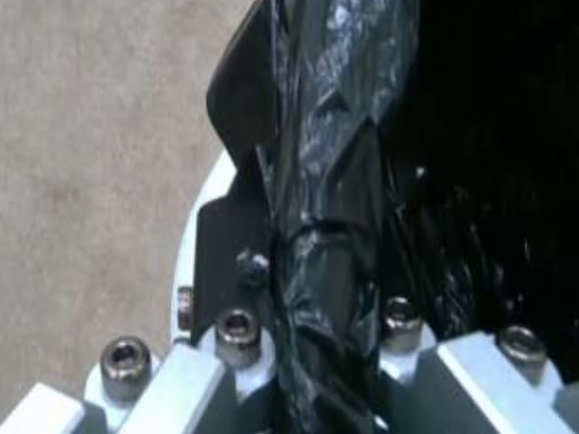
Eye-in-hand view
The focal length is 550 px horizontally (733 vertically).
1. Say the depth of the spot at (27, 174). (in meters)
The camera is 0.514 metres from the spot at (27, 174).
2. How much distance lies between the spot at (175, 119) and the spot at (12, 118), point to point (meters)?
Somewhere around 0.171 metres.
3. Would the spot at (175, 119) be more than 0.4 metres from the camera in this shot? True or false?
True
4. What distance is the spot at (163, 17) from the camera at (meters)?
The spot at (163, 17) sits about 0.628 metres away.
